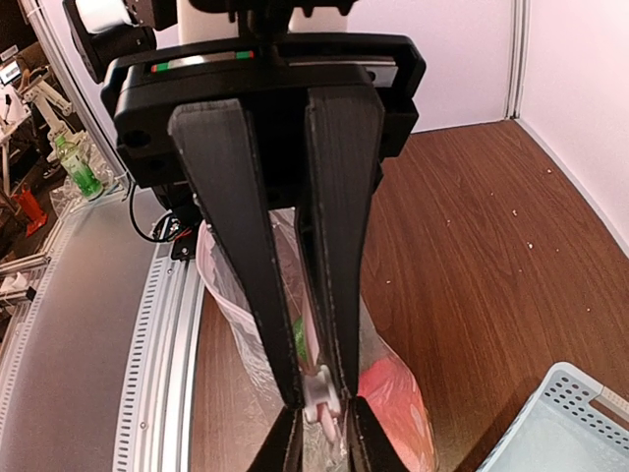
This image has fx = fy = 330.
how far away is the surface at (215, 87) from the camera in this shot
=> 0.074 m
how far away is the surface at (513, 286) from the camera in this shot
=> 0.413 m
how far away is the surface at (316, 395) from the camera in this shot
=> 0.077 m
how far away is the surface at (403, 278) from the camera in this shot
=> 0.462 m
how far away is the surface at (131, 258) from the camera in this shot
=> 0.601 m
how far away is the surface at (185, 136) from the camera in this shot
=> 0.069 m
